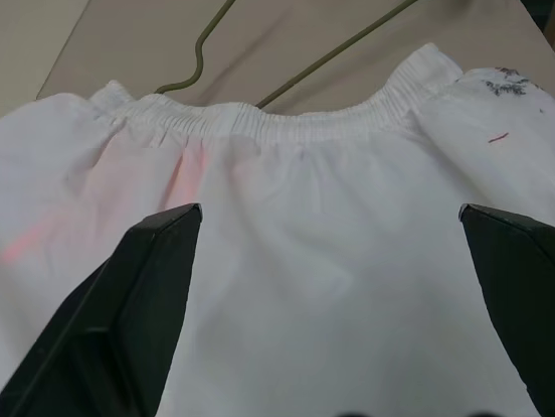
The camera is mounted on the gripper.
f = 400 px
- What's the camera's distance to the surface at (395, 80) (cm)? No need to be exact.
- 23 cm
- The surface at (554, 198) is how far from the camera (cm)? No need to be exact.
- 16 cm
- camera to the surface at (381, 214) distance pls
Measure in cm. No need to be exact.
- 19 cm
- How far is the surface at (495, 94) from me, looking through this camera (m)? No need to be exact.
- 0.19 m
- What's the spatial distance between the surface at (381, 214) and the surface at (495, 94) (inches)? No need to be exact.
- 3 in
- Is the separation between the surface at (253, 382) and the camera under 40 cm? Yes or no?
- yes
